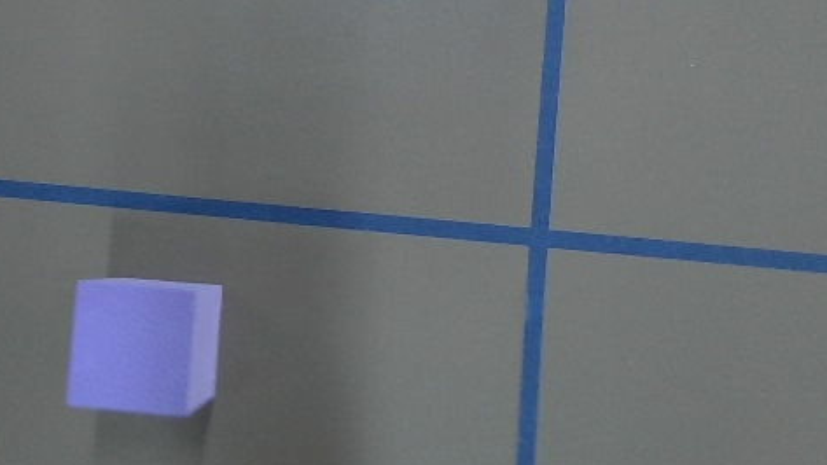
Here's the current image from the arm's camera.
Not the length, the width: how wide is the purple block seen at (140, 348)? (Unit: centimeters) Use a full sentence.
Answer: In reality, the purple block seen at (140, 348) is 7.8 cm wide.
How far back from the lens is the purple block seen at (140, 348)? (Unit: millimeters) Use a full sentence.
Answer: From the lens, the purple block seen at (140, 348) is about 401 mm away.
